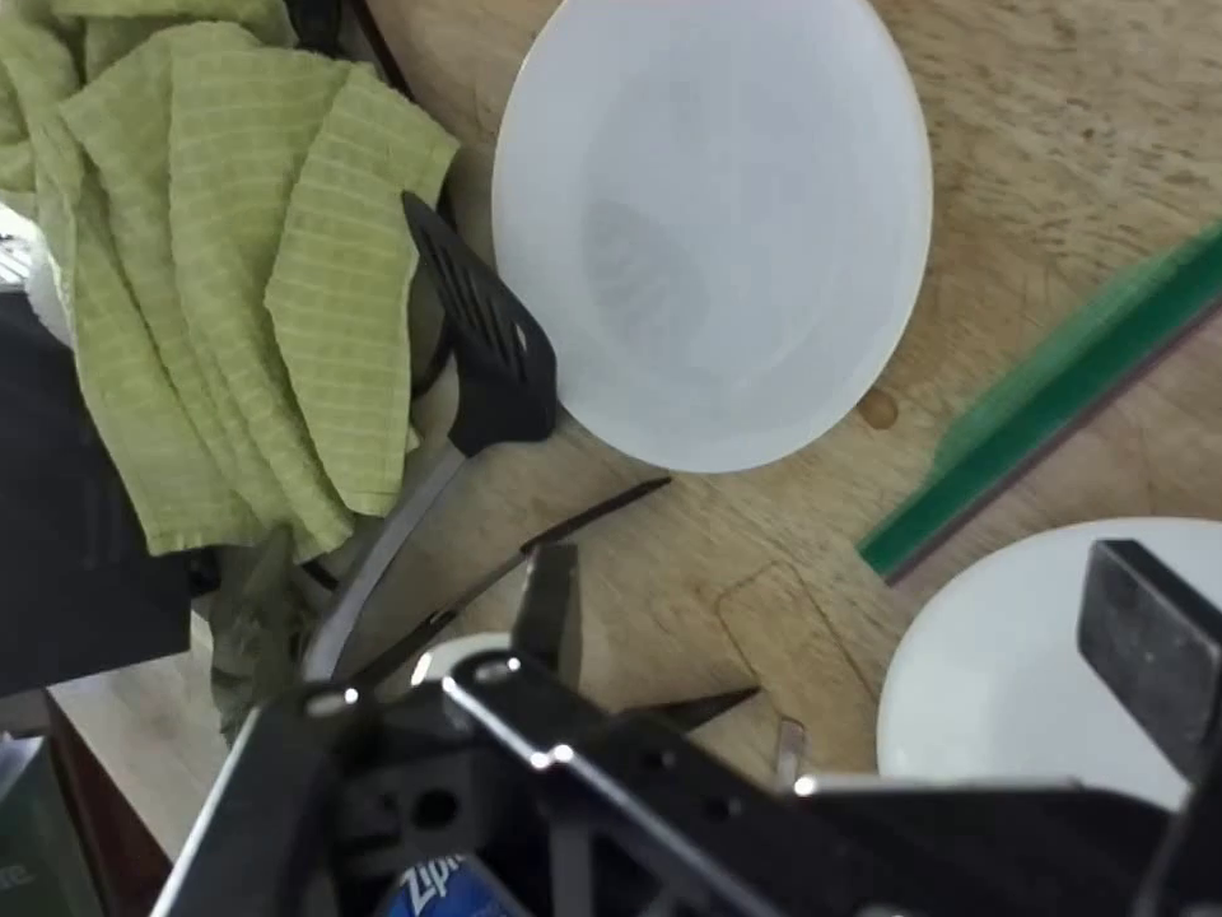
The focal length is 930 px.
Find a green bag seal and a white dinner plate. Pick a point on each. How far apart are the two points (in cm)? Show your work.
Green bag seal: at (1115, 364), depth ≈ 25.3 cm
White dinner plate: at (1006, 664), depth ≈ 27.7 cm
Gap across the image ≈ 8.8 cm
Depth gap = 27.7 - 25.3 = 2.4 cm
Straight-line distance = √(gap across the image² + depth gap²) = √(8.8² + 2.4²) = 9.1 cm
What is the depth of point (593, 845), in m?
0.095
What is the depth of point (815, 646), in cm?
33.2
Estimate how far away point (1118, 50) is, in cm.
23.8
